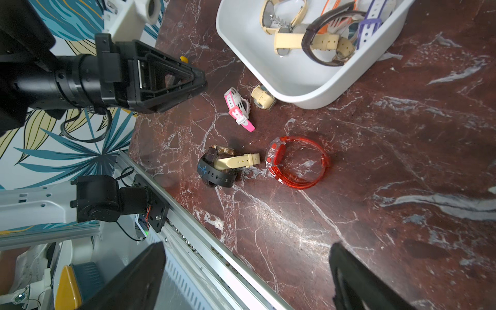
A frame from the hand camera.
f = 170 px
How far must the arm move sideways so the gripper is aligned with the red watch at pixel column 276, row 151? right: 4.1 centimetres
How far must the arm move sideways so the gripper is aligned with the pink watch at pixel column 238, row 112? left: 1.0 centimetres
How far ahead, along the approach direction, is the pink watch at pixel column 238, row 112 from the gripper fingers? 21.0 centimetres
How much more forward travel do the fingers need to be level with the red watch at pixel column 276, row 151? 14.2 centimetres
